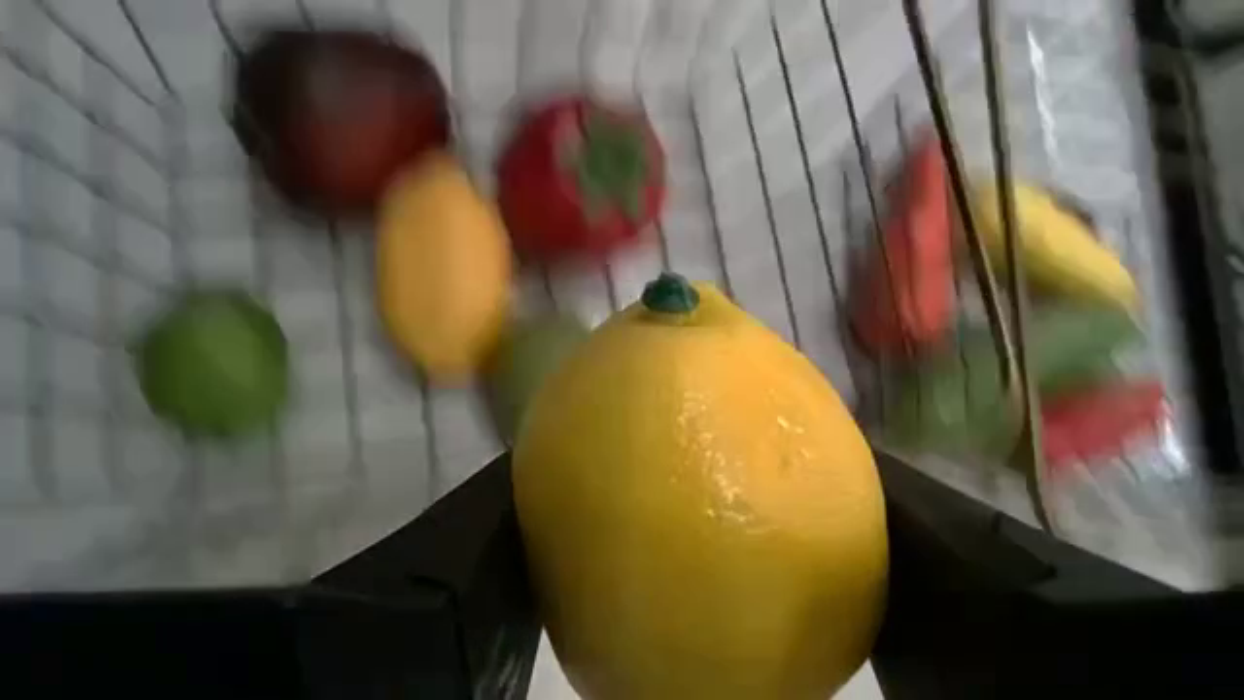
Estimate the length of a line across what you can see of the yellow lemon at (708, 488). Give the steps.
Actual span: about 4.6 cm
Edge pixels: (514, 488), (881, 488)
Span in the image = 881 - 514 = 367 px
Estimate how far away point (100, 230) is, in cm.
23.7
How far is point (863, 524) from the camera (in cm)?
7.5
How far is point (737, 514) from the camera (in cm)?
6.8
